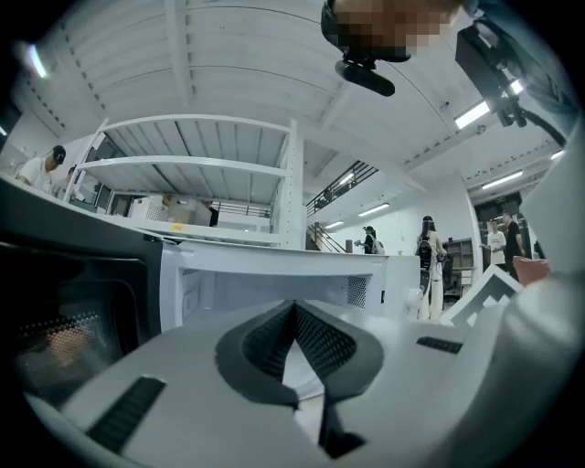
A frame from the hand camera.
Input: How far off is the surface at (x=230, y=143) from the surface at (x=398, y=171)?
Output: roughly 2.97 meters
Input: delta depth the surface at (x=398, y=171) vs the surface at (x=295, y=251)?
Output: roughly 2.08 meters
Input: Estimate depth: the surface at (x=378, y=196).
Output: roughly 3.64 meters
